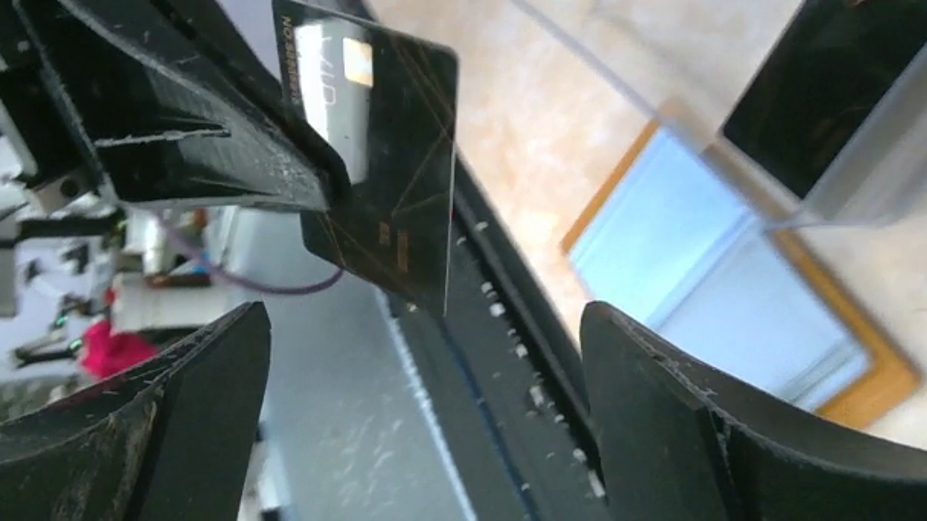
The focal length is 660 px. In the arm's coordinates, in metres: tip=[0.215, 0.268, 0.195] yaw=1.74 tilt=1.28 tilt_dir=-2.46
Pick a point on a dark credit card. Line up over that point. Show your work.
Dark credit card: at (368, 78)
Spot straight below the gripper: (832, 310)
Error right in the picture ≈ -0.013 m
Error up in the picture ≈ 0.057 m
Picture right, in the arm's axes = (cos(yaw), sin(yaw)) = (cos(1.74), sin(1.74)) = (-0.168, 0.986)
Picture up, in the arm's axes = (-sin(yaw), cos(yaw)) = (-0.986, -0.168)
Move = error right * picture right + error up * picture up = -0.013 * (-0.168, 0.986) + 0.057 * (-0.986, -0.168) = (-0.054, -0.022) m
Goal = tip + move = (0.215, 0.268) + (-0.054, -0.022) = (0.161, 0.246) m
Distance to move = sqrt((-0.054)^2 + (-0.022)^2) = 0.058 m
Lined up before moving (within 0.02 m)? 0.058 >= 0.02, so no
